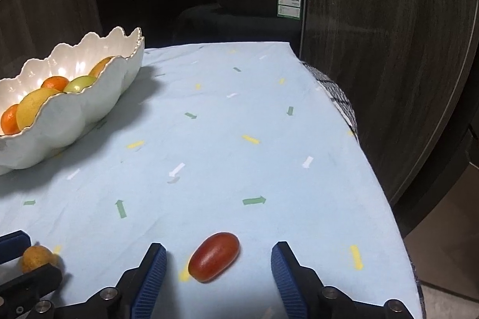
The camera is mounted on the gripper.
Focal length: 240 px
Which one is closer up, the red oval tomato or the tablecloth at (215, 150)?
The red oval tomato is closer.
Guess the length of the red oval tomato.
0.031m or so.
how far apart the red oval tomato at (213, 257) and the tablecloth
Roughly 0.091m in a straight line.
